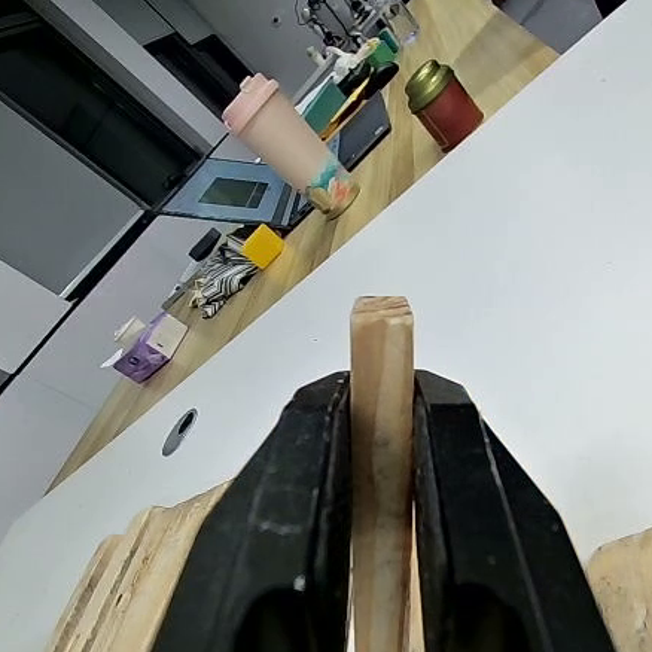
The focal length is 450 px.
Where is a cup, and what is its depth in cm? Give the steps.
Position in the image: (261, 116)
Opposite edges: (272, 166), (310, 128)
Span in the image = √((310 − 272)² + (166 − 128)²) = 54 px
True span ≈ 6.9 cm
Depth = focal length × true span / span in the image = 450 × 6.9 / 54 = 57.5 cm
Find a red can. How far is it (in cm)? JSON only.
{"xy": [439, 98], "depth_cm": 42.6}
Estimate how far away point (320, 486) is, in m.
0.062
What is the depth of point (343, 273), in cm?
42.2
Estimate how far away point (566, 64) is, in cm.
34.5
